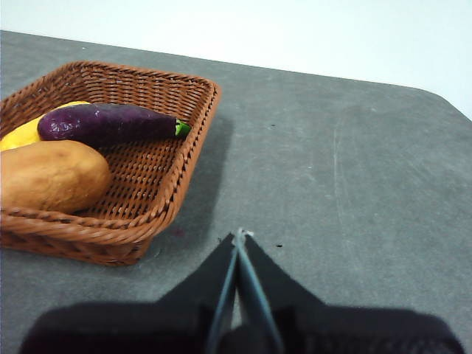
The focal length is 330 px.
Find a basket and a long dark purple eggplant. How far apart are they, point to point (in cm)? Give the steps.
Basket: at (198, 139), depth ≈ 29.1 cm
Long dark purple eggplant: at (106, 123), depth ≈ 29.1 cm
Offset across the image ≈ 8.1 cm
Depth offset = 29.1 − 29.1 = 0.0 cm
Distance = √(offset across the image² + depth offset²) = √(8.1² + 0.0²) = 8.1 cm
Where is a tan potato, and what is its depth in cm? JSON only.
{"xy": [47, 175], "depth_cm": 22.4}
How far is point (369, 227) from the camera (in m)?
0.33
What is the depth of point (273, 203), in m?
0.34
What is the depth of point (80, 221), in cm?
20.1
